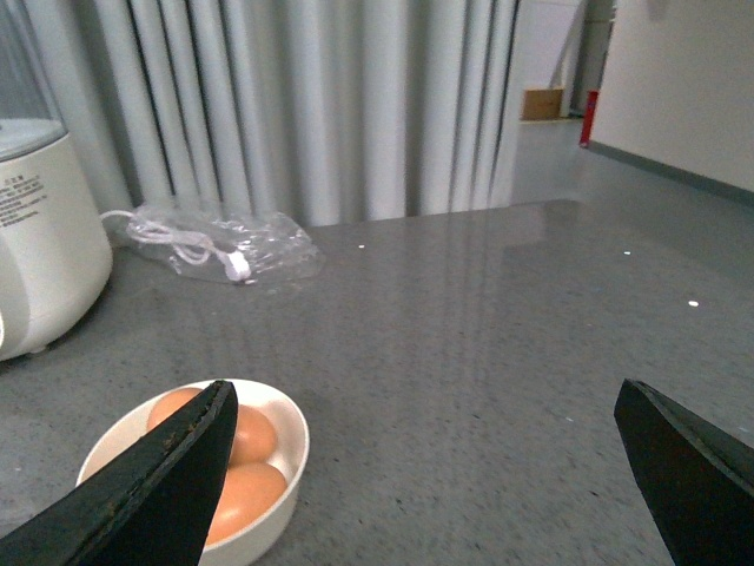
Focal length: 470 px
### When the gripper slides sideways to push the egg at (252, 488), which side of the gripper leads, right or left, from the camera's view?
left

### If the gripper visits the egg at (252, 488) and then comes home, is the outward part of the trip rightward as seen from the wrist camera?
no

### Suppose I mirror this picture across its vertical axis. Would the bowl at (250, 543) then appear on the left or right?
right

